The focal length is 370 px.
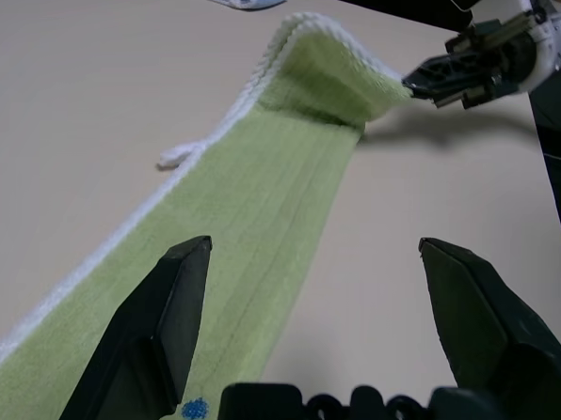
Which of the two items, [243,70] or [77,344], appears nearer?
[77,344]

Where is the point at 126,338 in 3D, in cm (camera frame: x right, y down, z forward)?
(-3.0, 2.5, 7.2)

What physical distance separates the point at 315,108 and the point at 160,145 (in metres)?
0.15

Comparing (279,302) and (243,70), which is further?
(243,70)

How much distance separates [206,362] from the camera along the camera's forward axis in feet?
0.58

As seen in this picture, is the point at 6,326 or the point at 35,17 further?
the point at 35,17

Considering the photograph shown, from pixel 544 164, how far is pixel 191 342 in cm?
42.4

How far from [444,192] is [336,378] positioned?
20.3 cm

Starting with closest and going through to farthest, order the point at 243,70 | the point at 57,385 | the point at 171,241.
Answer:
1. the point at 57,385
2. the point at 171,241
3. the point at 243,70

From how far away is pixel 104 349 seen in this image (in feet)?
0.23

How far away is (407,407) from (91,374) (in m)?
0.06

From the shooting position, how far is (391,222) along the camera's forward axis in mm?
283

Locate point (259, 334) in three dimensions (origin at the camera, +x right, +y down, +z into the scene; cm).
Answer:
(-1.1, 6.6, 19.3)

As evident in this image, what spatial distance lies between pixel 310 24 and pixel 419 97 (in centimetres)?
12.1

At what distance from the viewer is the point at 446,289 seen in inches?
3.98

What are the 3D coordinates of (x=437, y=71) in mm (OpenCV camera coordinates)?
(146, -129, 344)

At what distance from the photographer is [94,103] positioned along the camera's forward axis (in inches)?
13.16

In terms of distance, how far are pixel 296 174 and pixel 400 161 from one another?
0.367ft

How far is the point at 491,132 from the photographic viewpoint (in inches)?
16.63

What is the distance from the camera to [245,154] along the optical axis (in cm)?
30.4

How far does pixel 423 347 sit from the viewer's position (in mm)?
210

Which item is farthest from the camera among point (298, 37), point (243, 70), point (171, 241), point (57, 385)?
point (243, 70)

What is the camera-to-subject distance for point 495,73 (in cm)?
34.1
